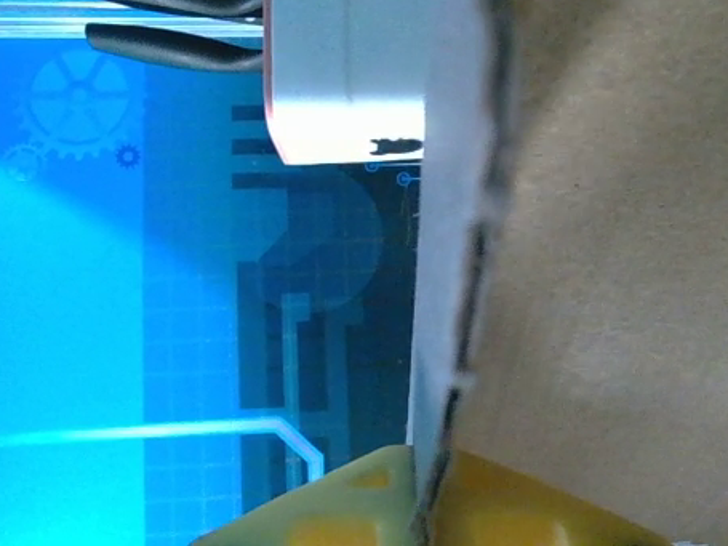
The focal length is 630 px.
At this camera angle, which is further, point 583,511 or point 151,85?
point 151,85

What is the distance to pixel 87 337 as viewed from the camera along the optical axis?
2.497 feet

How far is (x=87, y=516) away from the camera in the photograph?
2.456 ft

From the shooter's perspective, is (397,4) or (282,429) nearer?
(397,4)

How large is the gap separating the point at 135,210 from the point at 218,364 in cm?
20.9

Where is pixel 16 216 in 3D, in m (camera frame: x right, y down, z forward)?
(-0.409, -0.067, 0.770)

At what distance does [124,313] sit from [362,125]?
0.469 metres

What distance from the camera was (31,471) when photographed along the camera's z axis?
751mm

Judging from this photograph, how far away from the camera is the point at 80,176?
773 mm

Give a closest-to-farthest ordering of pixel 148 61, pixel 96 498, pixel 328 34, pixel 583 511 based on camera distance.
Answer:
pixel 583 511 < pixel 328 34 < pixel 148 61 < pixel 96 498

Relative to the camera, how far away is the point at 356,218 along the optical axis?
771mm

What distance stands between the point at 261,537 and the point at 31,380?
0.789 metres

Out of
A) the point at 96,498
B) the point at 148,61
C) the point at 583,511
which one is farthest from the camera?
the point at 96,498

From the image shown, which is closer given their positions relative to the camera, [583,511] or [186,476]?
[583,511]

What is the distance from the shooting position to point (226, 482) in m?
0.752

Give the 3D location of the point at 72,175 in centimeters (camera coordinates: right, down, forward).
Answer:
(-34.7, -11.8, 77.4)

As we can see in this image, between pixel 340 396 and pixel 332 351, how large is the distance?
0.054 metres

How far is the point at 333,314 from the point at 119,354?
0.253 metres

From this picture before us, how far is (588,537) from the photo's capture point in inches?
2.58

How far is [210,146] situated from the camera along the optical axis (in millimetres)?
776

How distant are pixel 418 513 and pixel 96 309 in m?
0.762

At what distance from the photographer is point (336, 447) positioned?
75.5cm

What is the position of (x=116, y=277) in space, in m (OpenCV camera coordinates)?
(-0.291, 0.005, 0.766)
